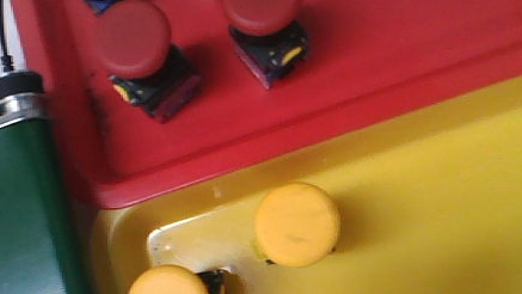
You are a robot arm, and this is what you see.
Who is nearer to the camera, the yellow button @ <298, 215> or the yellow tray @ <454, 292>?
The yellow button.
How far away from the viewer does the red tray @ <411, 30> sit?
13.0 inches.
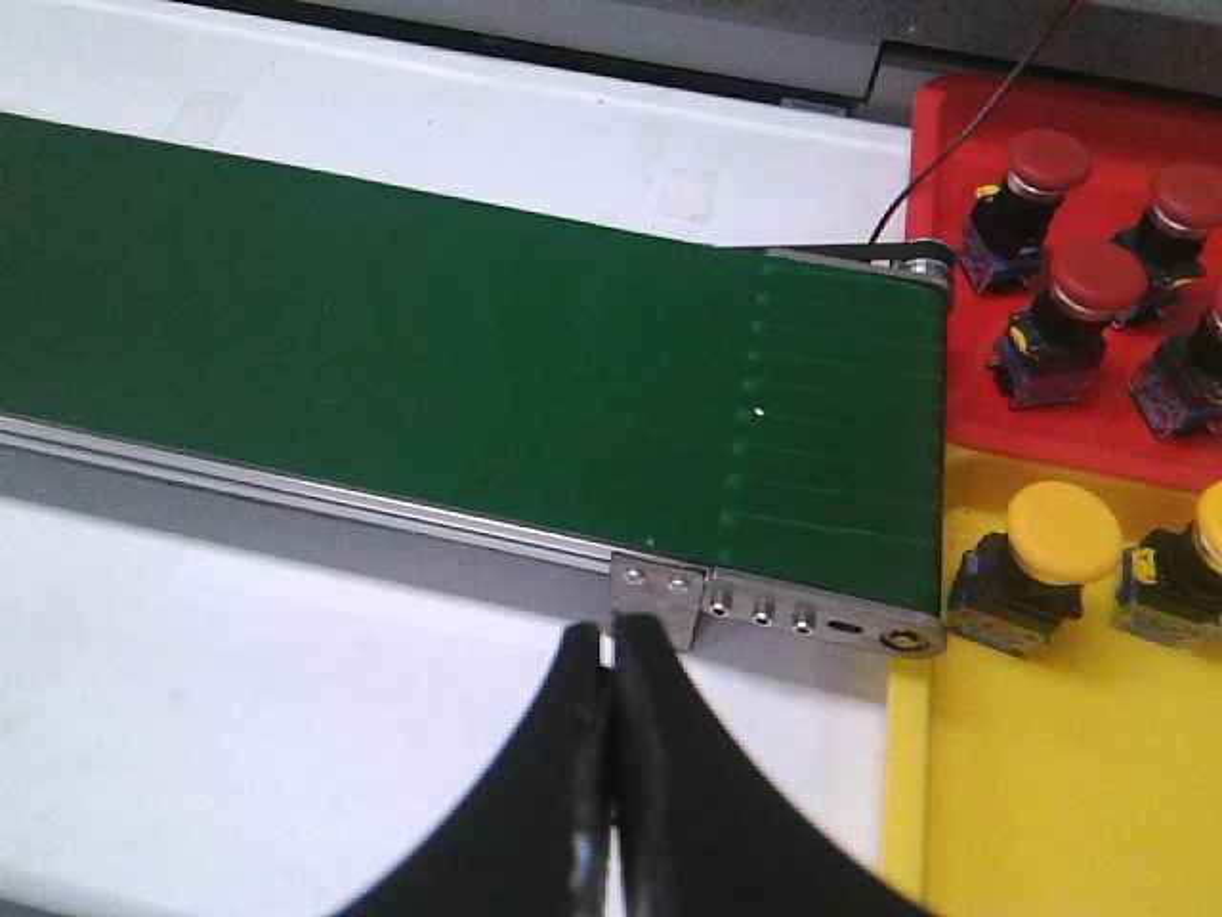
Who is nearer to the camera, the yellow tray @ <1054, 778> or the red button @ <1051, 161>?
The yellow tray.
How far away from the viewer does the red tray @ <1135, 134> sit?
20.4 inches.
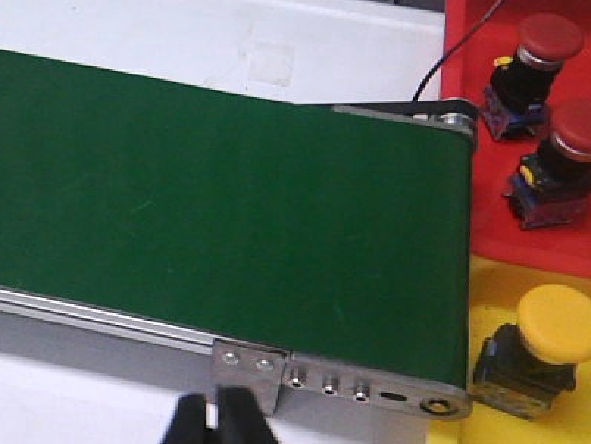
Who is nearer to the camera, the red button @ <549, 36> or the yellow button @ <562, 325>?
The yellow button.
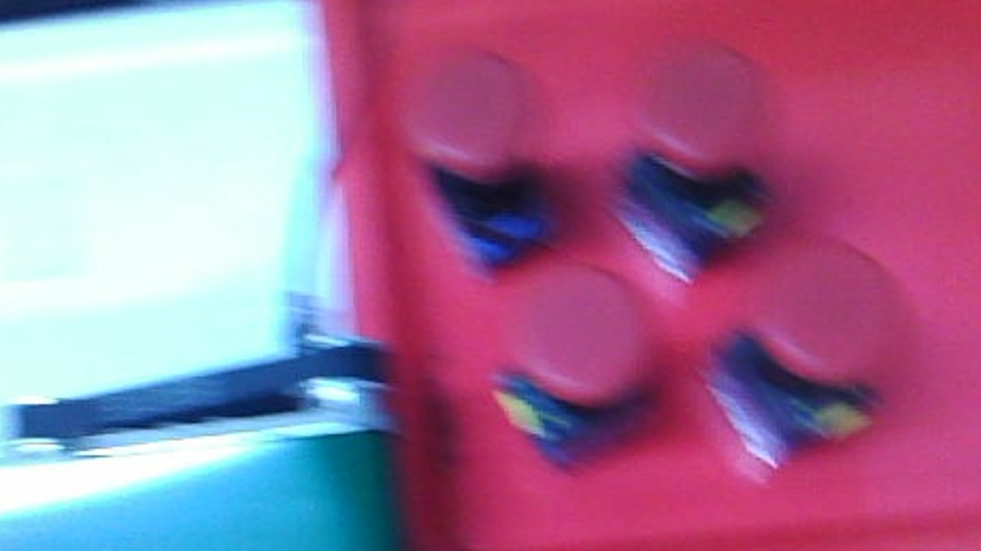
Who is nearer to the camera, the red tray or the red button @ <582, 337>?
The red button.
